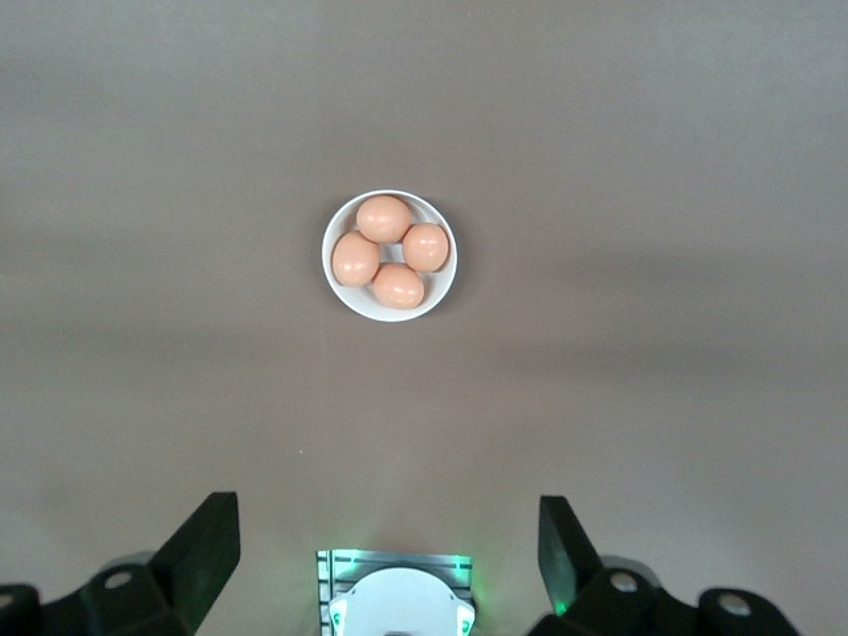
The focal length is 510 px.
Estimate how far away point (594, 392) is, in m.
0.555
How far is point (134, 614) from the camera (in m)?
0.096
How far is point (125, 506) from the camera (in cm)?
62.8
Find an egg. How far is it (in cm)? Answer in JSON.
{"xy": [384, 217], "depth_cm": 43.8}
